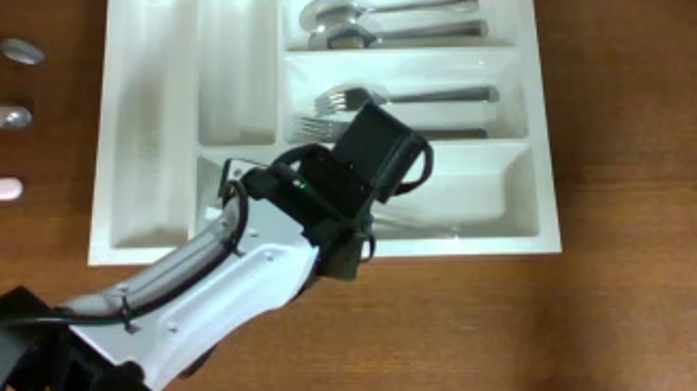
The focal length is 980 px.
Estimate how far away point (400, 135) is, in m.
0.676
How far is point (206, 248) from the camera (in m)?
0.553
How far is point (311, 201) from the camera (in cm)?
62.7
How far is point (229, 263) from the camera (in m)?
0.549
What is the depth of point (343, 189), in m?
0.682
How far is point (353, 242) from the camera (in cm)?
64.2
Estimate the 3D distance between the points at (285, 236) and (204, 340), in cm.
8.9
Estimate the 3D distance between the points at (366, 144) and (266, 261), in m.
0.147
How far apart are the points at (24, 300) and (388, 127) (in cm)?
29.4
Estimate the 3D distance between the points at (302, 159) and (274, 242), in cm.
23.0
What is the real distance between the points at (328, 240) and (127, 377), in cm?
18.5
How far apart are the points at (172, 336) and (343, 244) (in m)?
0.167
